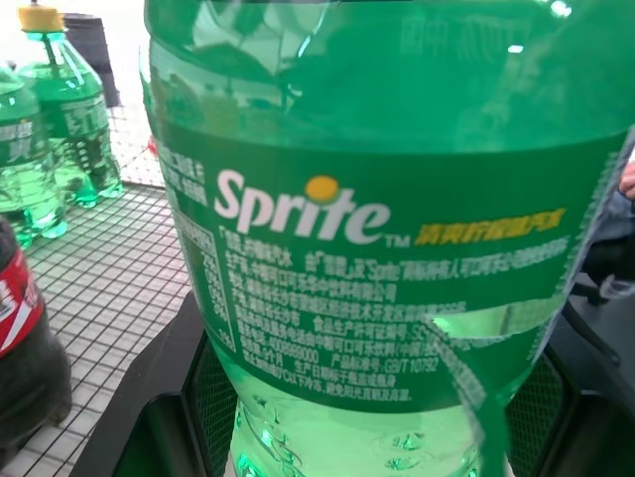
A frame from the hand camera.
How big is the depth gap between the surface at (318, 357) and the surface at (415, 20)? Measure in cm. Round it. Tell me briefly.
In this image, the surface at (318, 357) is behind the surface at (415, 20) by roughly 2 centimeters.
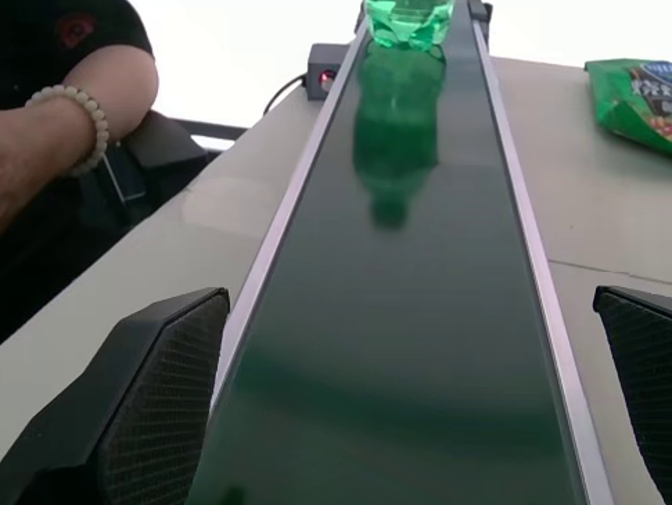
How big is the depth gap between the surface at (65, 50) and the surface at (220, 314)? Measure in cm. Round it. Tell me briefly.
In this image, the surface at (65, 50) is behind the surface at (220, 314) by roughly 54 centimeters.
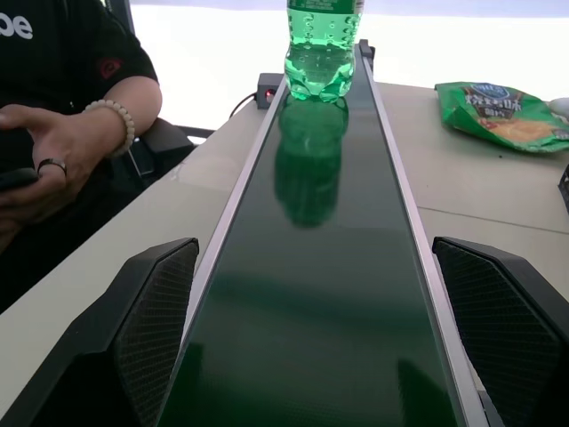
How big is the depth gap between the surface at (126, 97) and the surface at (126, 297)? Measure in cm. Round it. Tell me briefly.
In this image, the surface at (126, 97) is behind the surface at (126, 297) by roughly 50 centimeters.
